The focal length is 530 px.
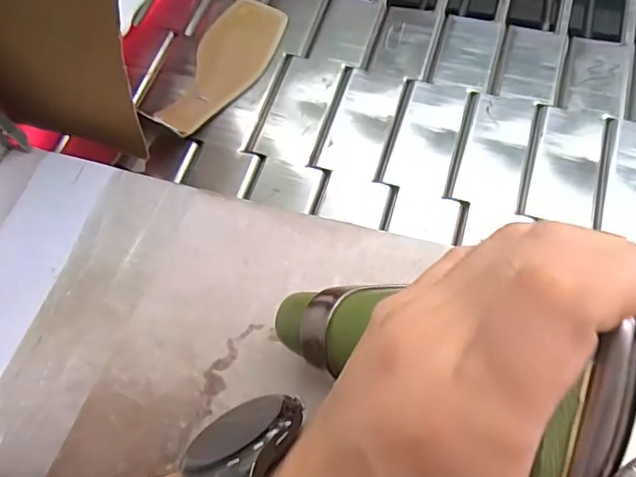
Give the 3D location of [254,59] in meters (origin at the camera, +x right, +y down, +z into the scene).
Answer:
(-0.066, -0.183, 0.558)

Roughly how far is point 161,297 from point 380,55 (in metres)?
0.338

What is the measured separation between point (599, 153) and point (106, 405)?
1.527ft

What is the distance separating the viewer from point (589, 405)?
124mm

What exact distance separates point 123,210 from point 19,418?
0.165 metres

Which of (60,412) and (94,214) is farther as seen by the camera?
(94,214)

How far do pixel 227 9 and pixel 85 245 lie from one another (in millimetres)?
326

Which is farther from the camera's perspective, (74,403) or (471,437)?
(74,403)

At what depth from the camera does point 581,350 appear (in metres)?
0.114

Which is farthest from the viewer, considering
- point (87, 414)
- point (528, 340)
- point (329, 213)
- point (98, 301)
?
point (329, 213)

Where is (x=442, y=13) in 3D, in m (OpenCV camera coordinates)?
(0.133, -0.240, 0.583)

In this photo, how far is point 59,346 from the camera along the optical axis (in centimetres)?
37.1

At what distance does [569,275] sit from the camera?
11.5 cm

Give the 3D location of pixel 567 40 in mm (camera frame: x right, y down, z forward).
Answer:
(255, -202, 555)

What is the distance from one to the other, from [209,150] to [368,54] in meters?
0.194

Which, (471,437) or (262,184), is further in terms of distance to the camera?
(262,184)

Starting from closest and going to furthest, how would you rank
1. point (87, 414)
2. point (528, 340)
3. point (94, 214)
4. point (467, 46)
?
point (528, 340)
point (87, 414)
point (94, 214)
point (467, 46)

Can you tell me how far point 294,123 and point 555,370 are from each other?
1.445 ft

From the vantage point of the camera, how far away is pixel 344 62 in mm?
554

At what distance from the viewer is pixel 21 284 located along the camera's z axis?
1.287 ft

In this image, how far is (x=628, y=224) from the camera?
1.501 feet

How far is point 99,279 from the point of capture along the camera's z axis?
0.389 m

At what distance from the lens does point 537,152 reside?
1.630 feet
